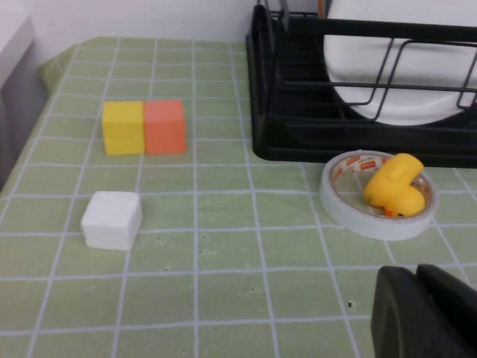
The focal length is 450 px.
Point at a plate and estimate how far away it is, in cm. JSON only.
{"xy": [387, 74], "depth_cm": 44.9}
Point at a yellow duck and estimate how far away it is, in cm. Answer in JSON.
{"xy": [394, 186], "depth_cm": 37.0}
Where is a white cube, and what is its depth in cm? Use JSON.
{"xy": [112, 220], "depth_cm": 33.1}
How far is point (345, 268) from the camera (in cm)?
34.2
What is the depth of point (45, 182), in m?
0.398
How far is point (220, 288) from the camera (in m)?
0.321
